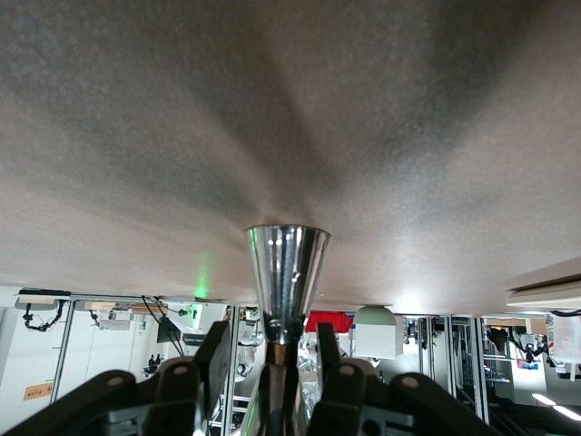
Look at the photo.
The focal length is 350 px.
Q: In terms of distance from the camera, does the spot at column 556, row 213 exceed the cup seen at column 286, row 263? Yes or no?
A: No
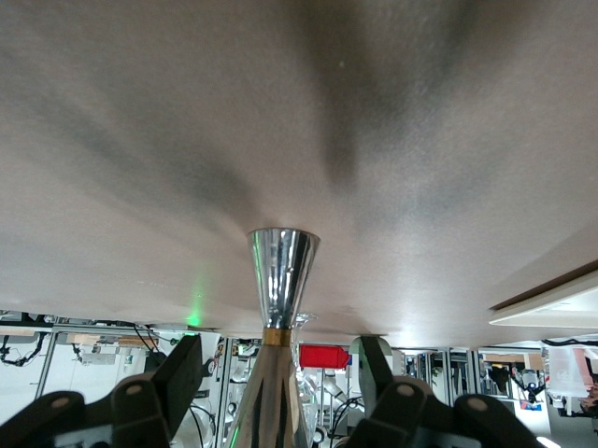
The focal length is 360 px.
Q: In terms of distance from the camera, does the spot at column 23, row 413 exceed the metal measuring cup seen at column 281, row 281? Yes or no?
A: No
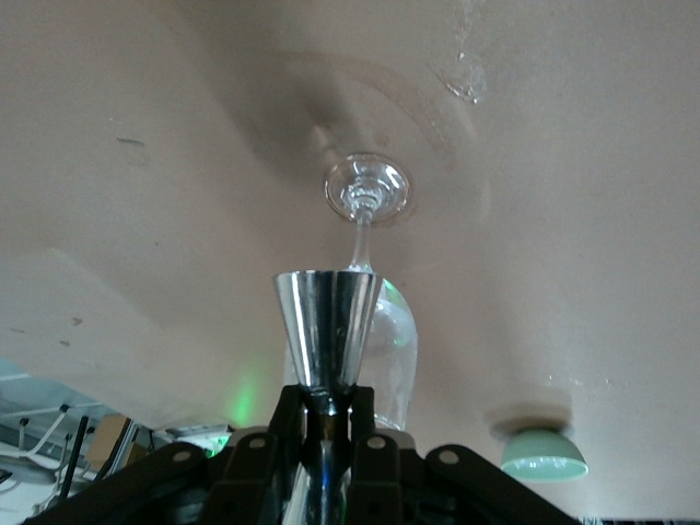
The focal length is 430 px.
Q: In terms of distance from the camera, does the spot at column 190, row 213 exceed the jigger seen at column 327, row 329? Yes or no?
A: Yes
